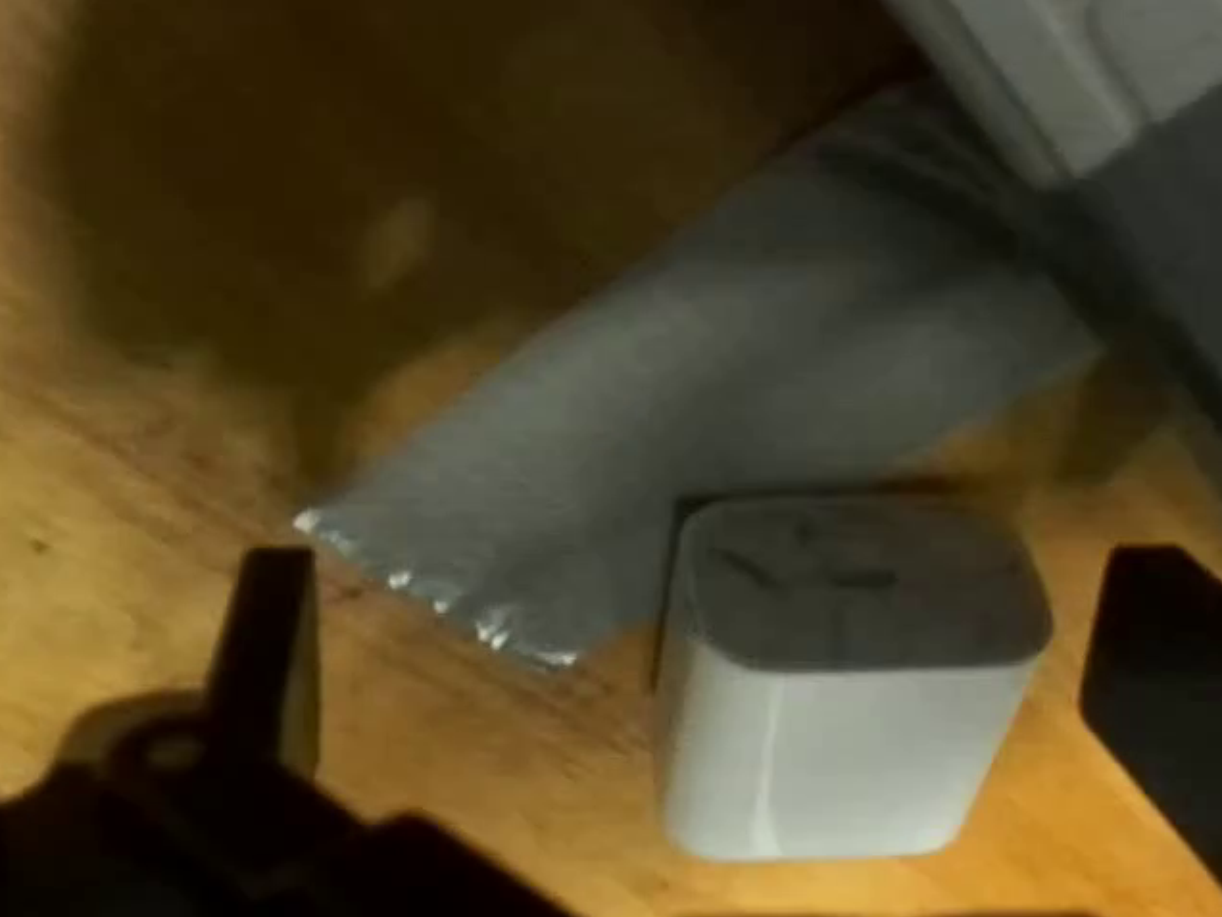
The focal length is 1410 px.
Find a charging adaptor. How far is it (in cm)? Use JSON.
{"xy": [844, 744], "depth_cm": 17.5}
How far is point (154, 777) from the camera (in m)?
0.107
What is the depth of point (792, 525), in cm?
18.0
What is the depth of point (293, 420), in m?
0.173
